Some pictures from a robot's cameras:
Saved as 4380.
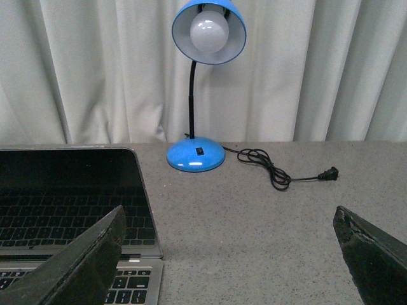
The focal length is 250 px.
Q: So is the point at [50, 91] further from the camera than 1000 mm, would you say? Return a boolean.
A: False
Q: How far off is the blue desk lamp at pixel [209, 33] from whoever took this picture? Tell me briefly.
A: About 371 mm.
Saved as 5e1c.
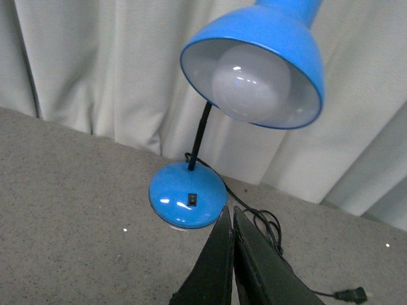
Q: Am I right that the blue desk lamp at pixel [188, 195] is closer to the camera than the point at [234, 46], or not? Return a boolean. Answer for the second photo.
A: False
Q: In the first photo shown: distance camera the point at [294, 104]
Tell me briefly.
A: 632 mm or so.
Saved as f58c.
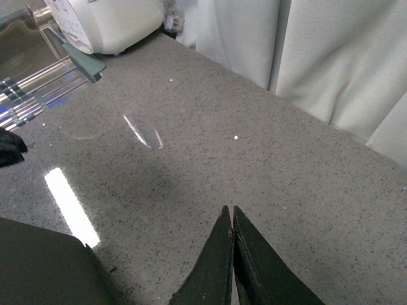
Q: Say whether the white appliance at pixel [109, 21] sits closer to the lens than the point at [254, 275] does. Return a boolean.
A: False
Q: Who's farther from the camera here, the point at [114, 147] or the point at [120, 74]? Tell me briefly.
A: My answer is the point at [120, 74].
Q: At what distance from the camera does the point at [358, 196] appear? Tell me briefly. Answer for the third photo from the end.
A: 487 mm, roughly.
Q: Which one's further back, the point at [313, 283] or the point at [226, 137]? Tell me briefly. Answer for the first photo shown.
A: The point at [226, 137] is the more distant one.
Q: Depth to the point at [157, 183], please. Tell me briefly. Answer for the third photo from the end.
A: It's roughly 531 mm from the lens.
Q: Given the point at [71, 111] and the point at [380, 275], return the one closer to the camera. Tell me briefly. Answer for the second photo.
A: The point at [380, 275], it seems.
